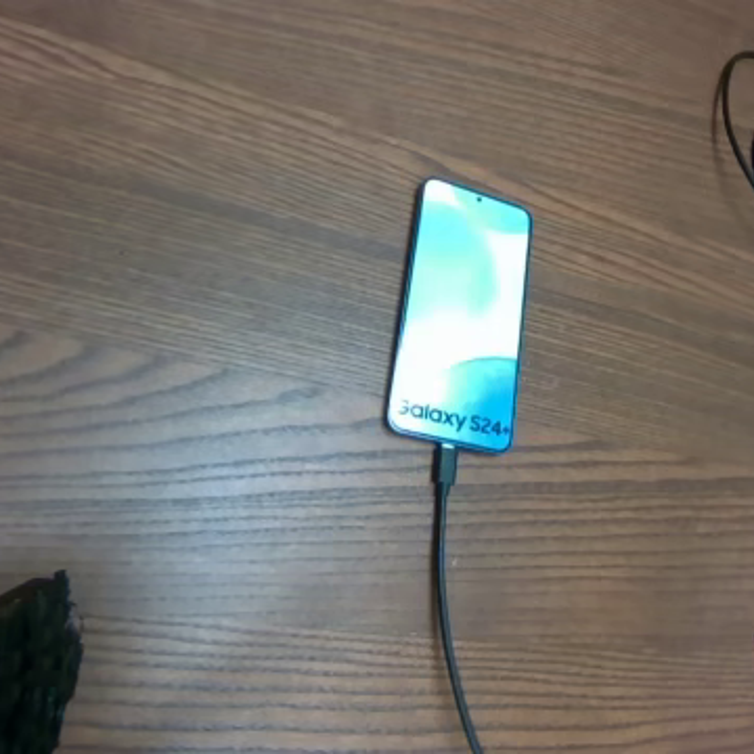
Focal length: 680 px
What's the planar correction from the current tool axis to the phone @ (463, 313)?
The gripper should go 1.4 inches right and 2.7 inches down.

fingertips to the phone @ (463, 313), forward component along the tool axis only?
11.8 inches from the fingertips.

